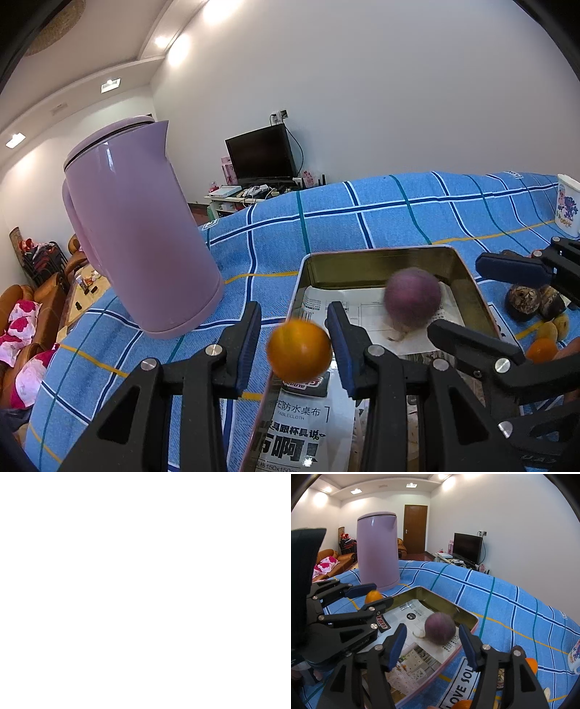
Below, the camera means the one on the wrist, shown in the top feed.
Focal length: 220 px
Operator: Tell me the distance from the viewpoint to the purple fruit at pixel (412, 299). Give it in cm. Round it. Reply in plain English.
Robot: Looks like 14 centimetres.
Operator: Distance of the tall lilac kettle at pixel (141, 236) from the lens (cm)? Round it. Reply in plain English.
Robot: About 17 centimetres from the camera.
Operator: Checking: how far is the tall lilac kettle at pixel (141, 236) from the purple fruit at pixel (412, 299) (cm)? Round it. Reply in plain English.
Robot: Around 23 centimetres, point to point.
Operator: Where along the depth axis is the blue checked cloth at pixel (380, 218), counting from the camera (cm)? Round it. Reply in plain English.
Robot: 29 centimetres.
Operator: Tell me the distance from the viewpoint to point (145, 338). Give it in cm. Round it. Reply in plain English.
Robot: Around 21 centimetres.
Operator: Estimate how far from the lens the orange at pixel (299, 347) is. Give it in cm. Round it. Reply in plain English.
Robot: That's 10 centimetres.
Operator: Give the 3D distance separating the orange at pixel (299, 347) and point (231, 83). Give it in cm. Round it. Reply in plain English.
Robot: About 239 centimetres, straight-line.
